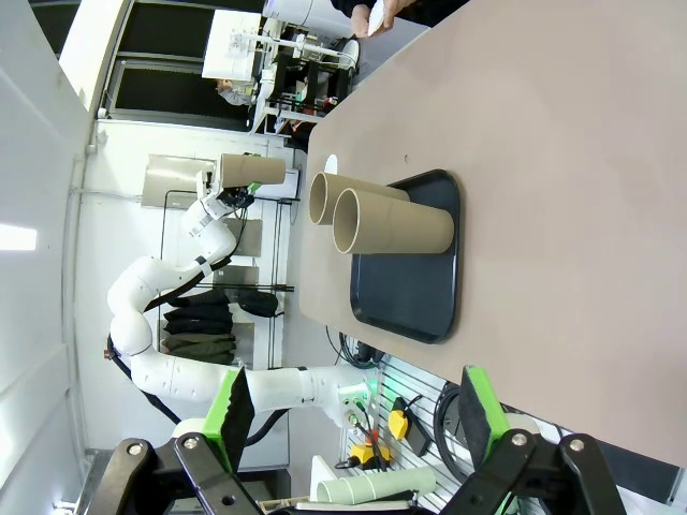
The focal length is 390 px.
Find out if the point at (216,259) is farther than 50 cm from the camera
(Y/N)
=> Y
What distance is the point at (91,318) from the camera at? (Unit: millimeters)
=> 3639 mm
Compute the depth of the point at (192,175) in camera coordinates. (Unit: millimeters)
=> 4010 mm
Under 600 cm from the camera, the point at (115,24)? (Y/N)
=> Y
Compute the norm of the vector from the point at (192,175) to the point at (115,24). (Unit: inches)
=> 80.9 in
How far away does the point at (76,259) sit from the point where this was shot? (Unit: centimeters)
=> 351.9 cm
